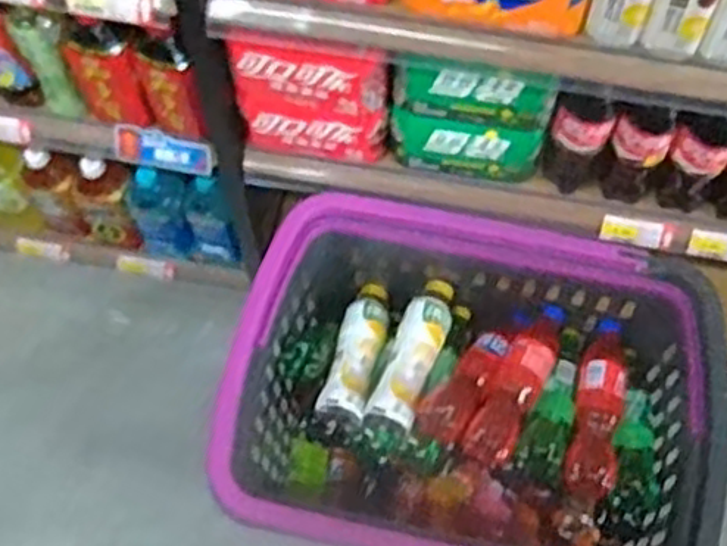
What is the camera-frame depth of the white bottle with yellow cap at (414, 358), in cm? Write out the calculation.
Opposite edges: (442, 280), (375, 454)
Real size across the view ≈ 25.4 cm
Size in the image = √((442 - 375)² + (454 - 280)²) = 186 px
Focal length ≈ 910 px
Distance from the camera = focal length × real size / size in the image = 910 × 25.4 / 186 = 124.3 cm
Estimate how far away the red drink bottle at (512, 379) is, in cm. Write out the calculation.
Opposite edges: (556, 307), (476, 467)
Real size across the view ≈ 24.2 cm
Size in the image = √((556 - 476)² + (467 - 307)²) = 179 px
Distance from the camera = focal length × real size / size in the image = 910 × 24.2 / 179 = 123.0 cm
